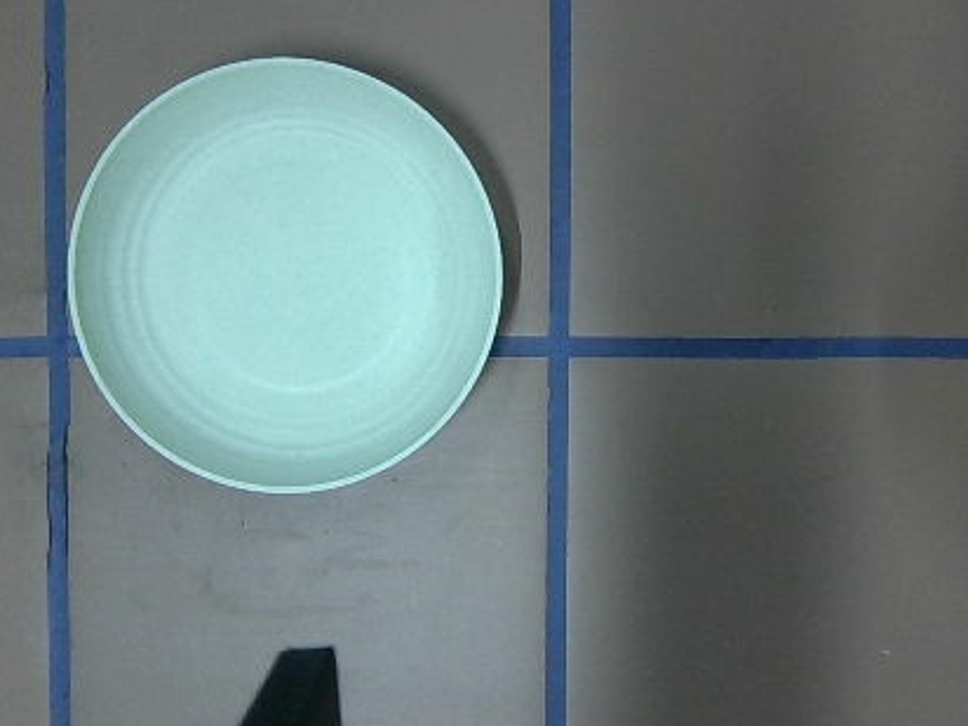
For alignment with the pale green plate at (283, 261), the direction of travel is left.
The pale green plate lies ahead of the gripper tips, along the gripper axis, by 366 mm.
